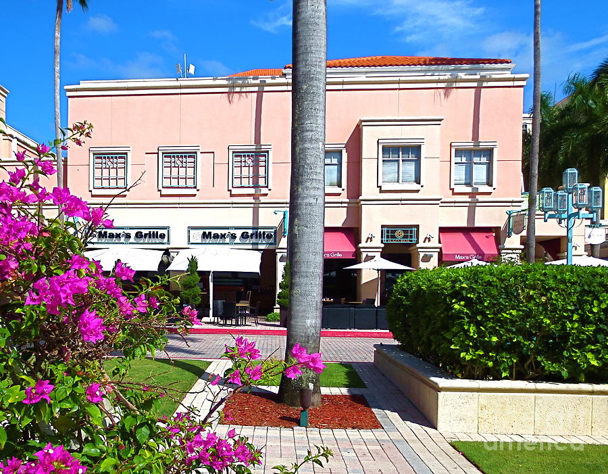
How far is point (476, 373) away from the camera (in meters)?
6.80

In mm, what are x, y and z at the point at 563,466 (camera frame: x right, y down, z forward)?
(2684, 2366, 5285)

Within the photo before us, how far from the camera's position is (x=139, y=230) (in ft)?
75.7

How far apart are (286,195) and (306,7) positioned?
15.3 meters

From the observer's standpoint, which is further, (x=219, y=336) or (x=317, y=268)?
(x=219, y=336)

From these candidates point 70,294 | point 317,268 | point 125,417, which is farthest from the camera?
point 317,268

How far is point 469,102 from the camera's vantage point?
73.8 ft

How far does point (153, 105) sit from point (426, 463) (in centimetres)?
2135

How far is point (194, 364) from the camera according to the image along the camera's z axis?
1055cm

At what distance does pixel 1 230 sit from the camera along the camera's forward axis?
2.19 metres

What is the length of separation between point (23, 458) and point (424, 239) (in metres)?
20.3

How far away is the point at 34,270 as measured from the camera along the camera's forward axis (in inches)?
85.2

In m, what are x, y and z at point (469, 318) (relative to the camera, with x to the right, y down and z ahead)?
(2.11, 1.05, 6.54)

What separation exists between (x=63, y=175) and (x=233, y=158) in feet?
27.8

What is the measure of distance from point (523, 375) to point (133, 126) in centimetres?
2087

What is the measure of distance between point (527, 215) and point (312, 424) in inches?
661

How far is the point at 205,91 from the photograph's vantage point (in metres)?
23.1

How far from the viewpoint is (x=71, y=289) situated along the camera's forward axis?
2062 mm

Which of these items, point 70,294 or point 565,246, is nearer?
point 70,294

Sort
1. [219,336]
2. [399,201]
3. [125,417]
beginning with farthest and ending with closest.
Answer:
[399,201], [219,336], [125,417]

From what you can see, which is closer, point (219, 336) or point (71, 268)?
point (71, 268)

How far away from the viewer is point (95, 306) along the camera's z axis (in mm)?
2502

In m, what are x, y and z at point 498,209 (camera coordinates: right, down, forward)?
(8.47, -1.17, 22.22)
